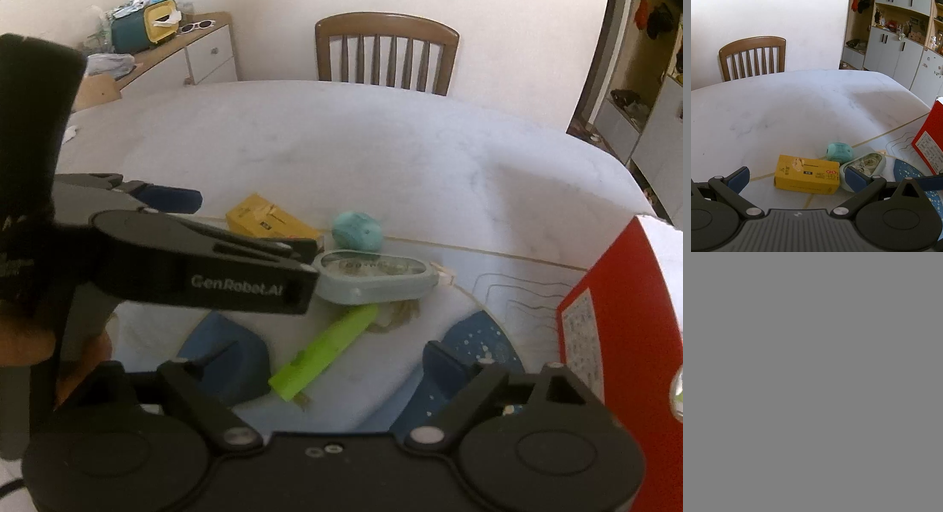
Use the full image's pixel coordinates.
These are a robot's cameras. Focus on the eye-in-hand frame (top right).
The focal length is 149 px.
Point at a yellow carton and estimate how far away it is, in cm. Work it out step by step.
Location: (807, 176)
Edge pixels: (774, 171), (839, 179)
Span in pixels = √((839 − 774)² + (179 − 171)²) = 65 px
Physical span ≈ 7.3 cm
Depth = focal length × physical span / span in pixels = 149 × 7.3 / 65 = 16.7 cm
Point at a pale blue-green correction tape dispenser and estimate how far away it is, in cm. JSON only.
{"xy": [865, 164], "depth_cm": 18.3}
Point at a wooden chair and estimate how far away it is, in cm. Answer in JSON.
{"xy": [756, 43], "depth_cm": 82.7}
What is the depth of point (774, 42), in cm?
86.7
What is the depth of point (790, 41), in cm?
93.5
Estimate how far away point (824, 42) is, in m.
1.026
